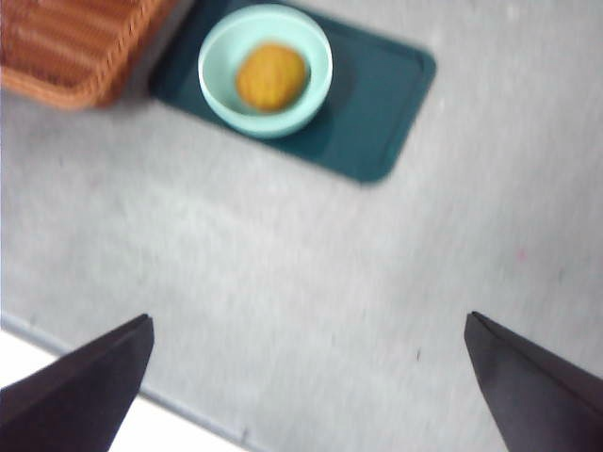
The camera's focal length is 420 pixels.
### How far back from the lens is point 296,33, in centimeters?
40.2 centimeters

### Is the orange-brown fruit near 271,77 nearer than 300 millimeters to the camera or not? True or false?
false

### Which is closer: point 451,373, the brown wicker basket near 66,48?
point 451,373

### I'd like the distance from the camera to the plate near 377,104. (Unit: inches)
16.9 inches

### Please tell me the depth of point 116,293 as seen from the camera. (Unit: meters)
0.390 meters

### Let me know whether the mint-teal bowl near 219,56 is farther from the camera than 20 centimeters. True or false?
true

